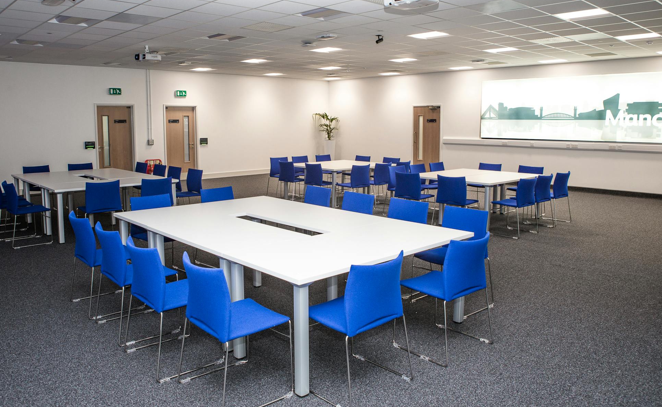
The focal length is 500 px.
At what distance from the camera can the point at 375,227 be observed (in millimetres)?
4331

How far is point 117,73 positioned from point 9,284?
8.80 metres

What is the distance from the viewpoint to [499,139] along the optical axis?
13.5 m

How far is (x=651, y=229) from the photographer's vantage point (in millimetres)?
8040

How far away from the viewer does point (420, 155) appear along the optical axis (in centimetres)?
1528

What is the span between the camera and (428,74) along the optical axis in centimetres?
1468

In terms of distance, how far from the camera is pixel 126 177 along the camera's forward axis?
8.09 meters

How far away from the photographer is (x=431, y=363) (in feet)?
11.7

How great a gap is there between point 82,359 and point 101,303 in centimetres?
119

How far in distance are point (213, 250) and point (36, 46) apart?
7.59 meters

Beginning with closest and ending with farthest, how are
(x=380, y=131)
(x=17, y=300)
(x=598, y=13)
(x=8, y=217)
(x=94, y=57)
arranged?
(x=17, y=300) → (x=598, y=13) → (x=8, y=217) → (x=94, y=57) → (x=380, y=131)

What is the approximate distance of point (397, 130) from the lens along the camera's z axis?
51.5 feet

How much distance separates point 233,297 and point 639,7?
6047 millimetres

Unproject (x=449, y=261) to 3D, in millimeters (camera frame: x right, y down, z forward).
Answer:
(825, 403, 3512)

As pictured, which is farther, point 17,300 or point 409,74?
point 409,74

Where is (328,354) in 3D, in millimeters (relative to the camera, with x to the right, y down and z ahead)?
(-19, 1111, 3676)

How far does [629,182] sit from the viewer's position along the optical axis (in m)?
11.6

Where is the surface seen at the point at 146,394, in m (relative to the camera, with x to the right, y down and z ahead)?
(-1.17, 1.20, 3.11)

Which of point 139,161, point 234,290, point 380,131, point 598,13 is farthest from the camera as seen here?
point 380,131

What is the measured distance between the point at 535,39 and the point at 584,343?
641cm

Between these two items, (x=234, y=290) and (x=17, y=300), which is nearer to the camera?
(x=234, y=290)

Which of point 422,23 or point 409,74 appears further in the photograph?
point 409,74

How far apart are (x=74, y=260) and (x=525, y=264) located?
499 centimetres
